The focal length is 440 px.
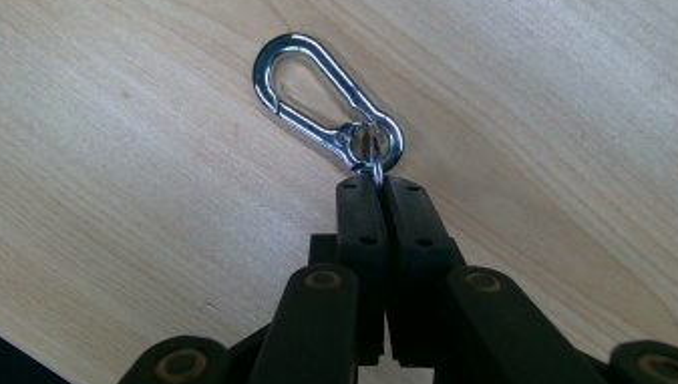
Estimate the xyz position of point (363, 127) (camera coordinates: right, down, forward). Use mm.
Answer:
(7, -18, 121)

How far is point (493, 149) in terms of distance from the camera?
0.12 metres

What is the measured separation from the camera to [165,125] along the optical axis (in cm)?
13.1

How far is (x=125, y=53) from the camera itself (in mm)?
128

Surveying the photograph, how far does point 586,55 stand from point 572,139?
0.076 ft

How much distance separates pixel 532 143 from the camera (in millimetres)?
124

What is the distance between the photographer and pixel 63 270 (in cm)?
14.1

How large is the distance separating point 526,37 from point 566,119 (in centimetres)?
2.6

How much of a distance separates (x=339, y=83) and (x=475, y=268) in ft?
0.23

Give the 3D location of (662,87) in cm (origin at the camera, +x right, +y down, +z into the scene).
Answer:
(8.9, -2.9, 11.9)

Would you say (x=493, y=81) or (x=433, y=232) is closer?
(x=433, y=232)

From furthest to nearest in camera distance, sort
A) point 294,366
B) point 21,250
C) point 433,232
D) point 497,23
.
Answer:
point 21,250 > point 497,23 > point 433,232 > point 294,366

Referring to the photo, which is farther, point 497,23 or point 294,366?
point 497,23

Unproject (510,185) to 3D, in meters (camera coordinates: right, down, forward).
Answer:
(0.049, -0.002, 0.126)

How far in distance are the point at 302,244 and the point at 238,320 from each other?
3.3 cm

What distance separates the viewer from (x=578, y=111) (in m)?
0.12

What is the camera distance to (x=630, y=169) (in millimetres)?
123

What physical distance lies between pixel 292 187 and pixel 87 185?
2.54 inches

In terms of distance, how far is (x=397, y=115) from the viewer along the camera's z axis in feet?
0.41

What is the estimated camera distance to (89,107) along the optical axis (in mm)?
131

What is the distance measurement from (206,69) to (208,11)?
0.02 metres

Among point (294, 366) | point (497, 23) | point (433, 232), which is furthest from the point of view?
point (497, 23)
